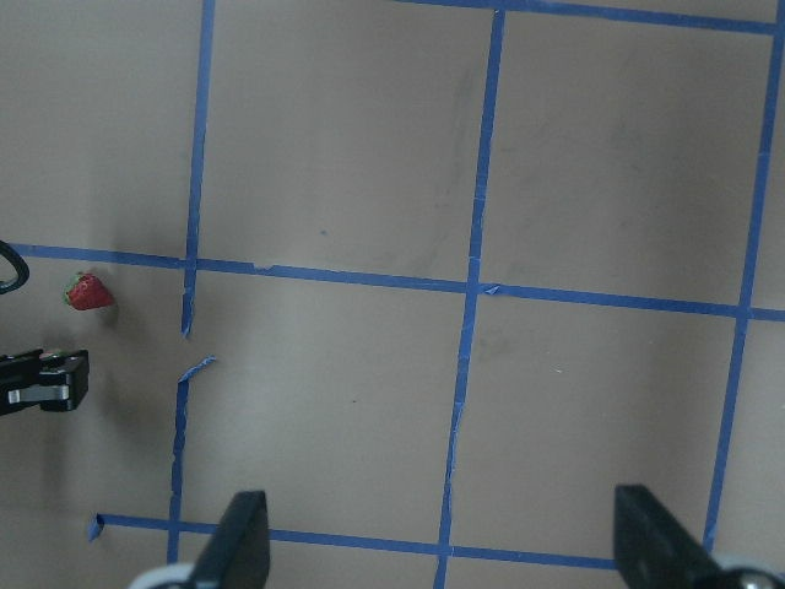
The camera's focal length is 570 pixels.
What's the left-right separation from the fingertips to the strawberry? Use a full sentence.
Compared with the fingertips, the strawberry sits off to the side by 268 mm to the left.
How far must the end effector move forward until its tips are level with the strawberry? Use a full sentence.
For the fingertips to be even with the strawberry, the arm must advance 307 mm.
